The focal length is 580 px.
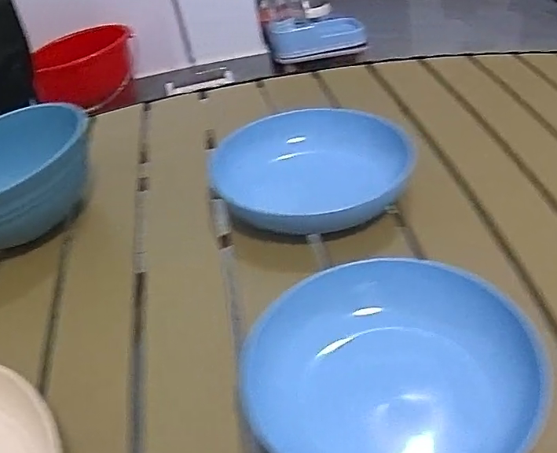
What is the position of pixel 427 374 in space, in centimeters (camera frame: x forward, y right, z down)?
(28.2, 7.6, 7.2)

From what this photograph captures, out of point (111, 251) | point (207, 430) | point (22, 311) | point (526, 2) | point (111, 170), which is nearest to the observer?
point (207, 430)

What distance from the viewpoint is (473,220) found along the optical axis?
15.19 inches

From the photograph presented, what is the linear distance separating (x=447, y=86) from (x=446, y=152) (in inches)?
5.17

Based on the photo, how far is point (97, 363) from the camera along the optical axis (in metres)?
0.322

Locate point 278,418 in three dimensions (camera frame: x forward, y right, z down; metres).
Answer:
(0.262, 0.001, 0.089)

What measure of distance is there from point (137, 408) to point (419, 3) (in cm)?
255.2

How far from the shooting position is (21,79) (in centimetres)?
98.3

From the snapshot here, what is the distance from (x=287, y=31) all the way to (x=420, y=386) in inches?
64.98

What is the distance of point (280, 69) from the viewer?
72.71 inches

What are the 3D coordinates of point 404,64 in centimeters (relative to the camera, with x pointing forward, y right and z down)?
(60.4, 13.5, -17.7)

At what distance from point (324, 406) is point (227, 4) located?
161.4cm

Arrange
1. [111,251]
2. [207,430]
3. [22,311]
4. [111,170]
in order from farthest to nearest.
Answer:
[111,170], [111,251], [22,311], [207,430]

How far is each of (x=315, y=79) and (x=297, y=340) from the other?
0.370 m

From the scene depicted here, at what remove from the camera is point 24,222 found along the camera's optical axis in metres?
0.387

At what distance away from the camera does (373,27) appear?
2234 millimetres

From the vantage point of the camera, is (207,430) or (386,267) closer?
(207,430)

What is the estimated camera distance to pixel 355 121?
451 millimetres

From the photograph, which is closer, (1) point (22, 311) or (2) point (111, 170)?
(1) point (22, 311)

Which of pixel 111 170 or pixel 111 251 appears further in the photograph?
pixel 111 170

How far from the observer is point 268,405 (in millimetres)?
263

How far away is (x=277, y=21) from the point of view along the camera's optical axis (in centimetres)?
179.4

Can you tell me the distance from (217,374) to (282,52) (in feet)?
5.265
